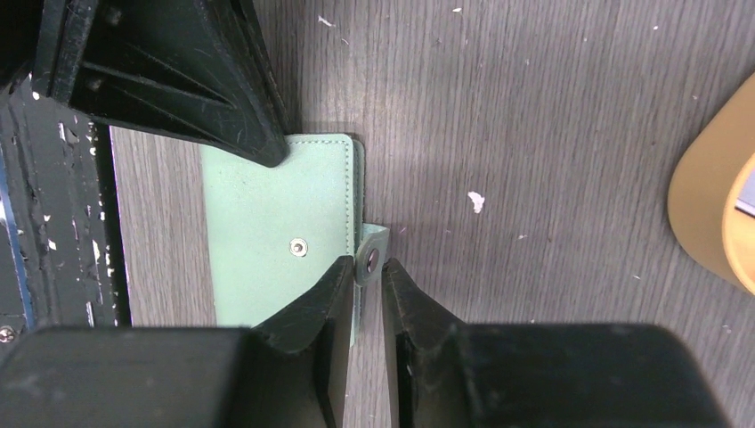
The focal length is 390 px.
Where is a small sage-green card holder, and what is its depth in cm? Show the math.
Pixel: (284, 209)
Edges: (209, 241), (379, 227)
Size in pixels = √((379 - 209)² + (241 - 227)²) = 171 px
Actual size ≈ 8.4 cm
Distance = focal length · actual size / size in pixels = 390 · 8.4 / 171 = 19.2 cm
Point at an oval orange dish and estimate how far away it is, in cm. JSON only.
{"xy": [714, 229], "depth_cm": 13.0}
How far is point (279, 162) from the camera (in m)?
0.171
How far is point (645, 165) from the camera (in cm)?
16.3
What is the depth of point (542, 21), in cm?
15.6
